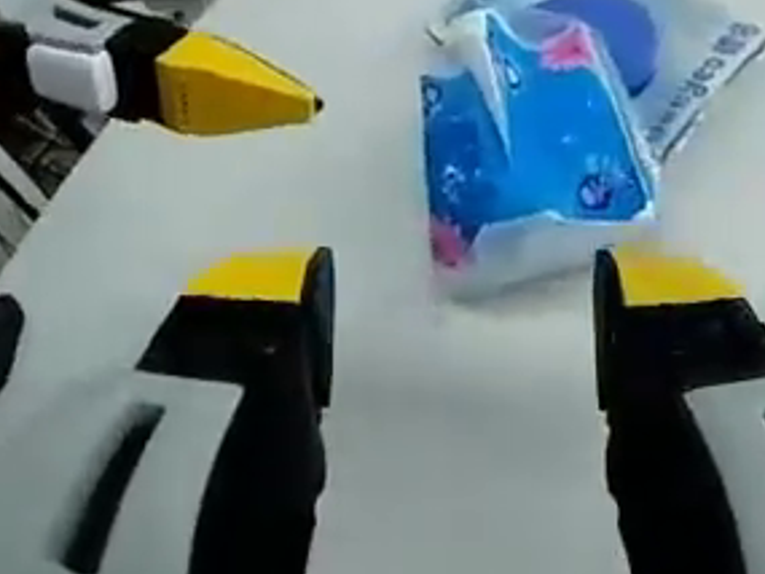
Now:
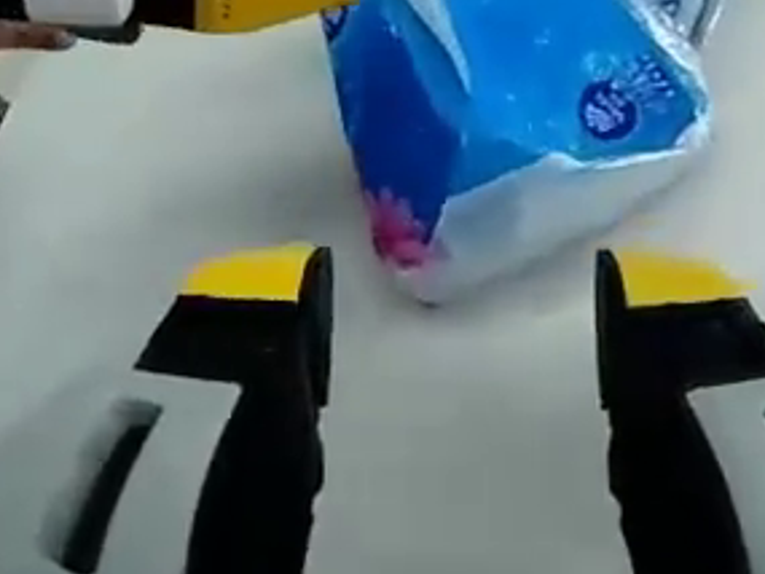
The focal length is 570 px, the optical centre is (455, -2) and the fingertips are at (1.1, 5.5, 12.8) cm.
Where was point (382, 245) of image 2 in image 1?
[438, 247]
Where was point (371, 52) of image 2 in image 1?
[452, 125]
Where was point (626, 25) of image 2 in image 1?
[619, 140]
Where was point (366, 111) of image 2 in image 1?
[444, 158]
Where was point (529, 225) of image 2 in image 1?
[530, 254]
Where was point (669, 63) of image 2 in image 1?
[638, 169]
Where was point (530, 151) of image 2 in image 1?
[536, 206]
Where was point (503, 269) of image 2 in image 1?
[515, 279]
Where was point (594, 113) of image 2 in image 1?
[586, 193]
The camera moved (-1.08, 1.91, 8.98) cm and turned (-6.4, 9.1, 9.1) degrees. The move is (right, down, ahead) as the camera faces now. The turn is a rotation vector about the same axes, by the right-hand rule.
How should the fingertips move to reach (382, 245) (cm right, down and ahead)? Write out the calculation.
Match in image 1: (438, 247)
Lens distortion: too large to triangulate
Depth ≈ 16.0 cm
Right of the camera ≈ -2.2 cm
Down from the camera ≈ 7.5 cm
From the fingertips = (right, down, depth) − fingertips = (-2.2, 7.5, 16.0) − (1.1, 5.5, 12.8) = (-3.3, 2.0, 3.2) cm
Would the fingertips close on that exact spot? no
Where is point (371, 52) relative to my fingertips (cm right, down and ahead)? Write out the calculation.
Match in image 1: (452, 125)
Lens distortion: too large to triangulate
Depth ≈ 17.8 cm
Right of the camera = (x − centre x) × depth ÷ focal length = (371 − 455) × 17.8 ÷ 570 = -2.6 cm
Down from the camera = (y − centre y) × depth ÷ focal length = (52 − (-2)) × 17.8 ÷ 570 = 1.7 cm
From the fingertips = (right, down, depth) − fingertips = (-2.6, 1.7, 17.8) − (1.1, 5.5, 12.8) = (-3.7, -3.8, 5.0) cm
Would the fingertips close on that exact spot? no
